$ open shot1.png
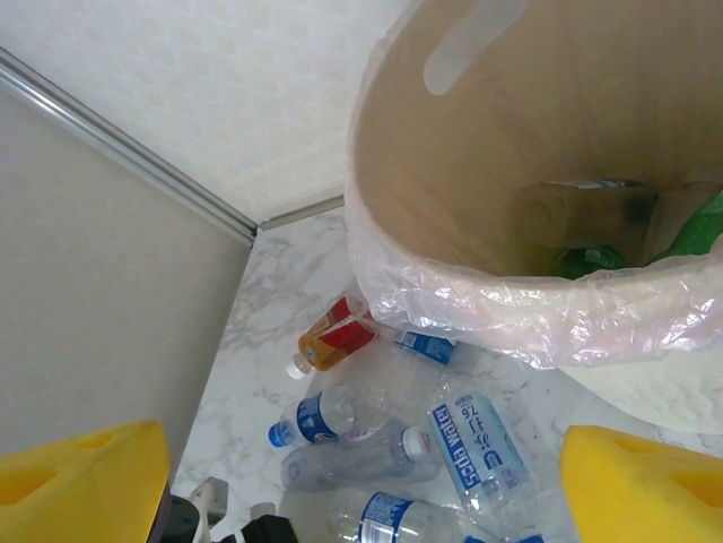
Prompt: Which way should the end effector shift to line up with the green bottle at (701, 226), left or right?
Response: Right, as far as I can tell.

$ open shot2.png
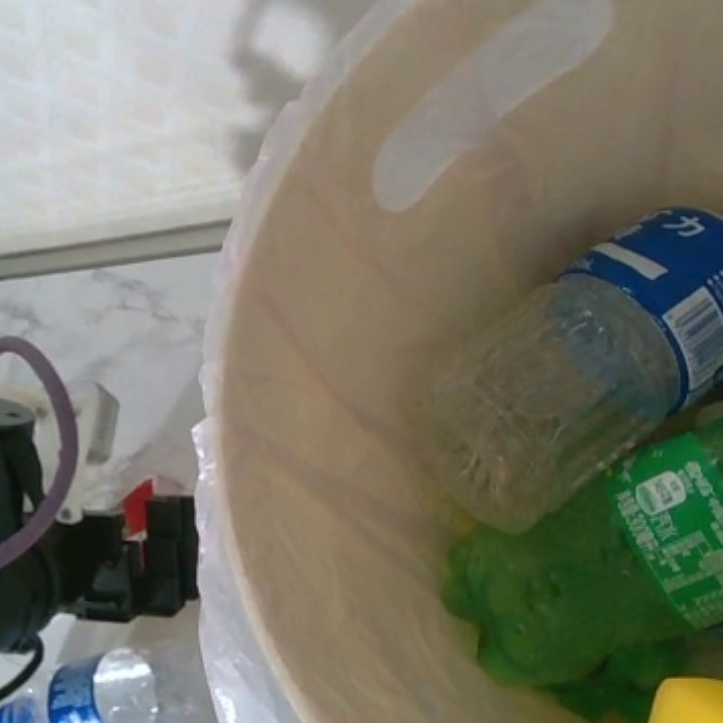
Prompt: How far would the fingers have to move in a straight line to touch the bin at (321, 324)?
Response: Around 15.4 cm, I'd say.

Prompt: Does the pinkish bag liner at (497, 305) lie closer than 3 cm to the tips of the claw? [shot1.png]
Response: nope

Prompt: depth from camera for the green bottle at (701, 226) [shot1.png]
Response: Its depth is about 29.3 cm.

